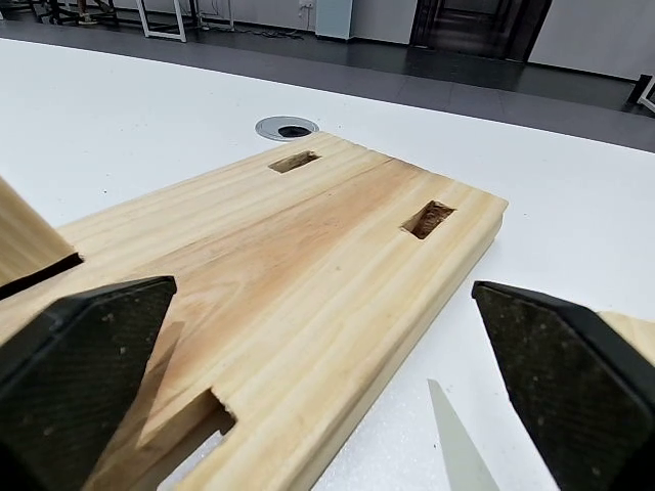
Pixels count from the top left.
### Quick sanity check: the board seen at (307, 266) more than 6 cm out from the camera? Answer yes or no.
yes

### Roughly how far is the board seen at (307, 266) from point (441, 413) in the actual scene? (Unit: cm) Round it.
7 cm

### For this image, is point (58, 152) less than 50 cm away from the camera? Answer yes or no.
yes

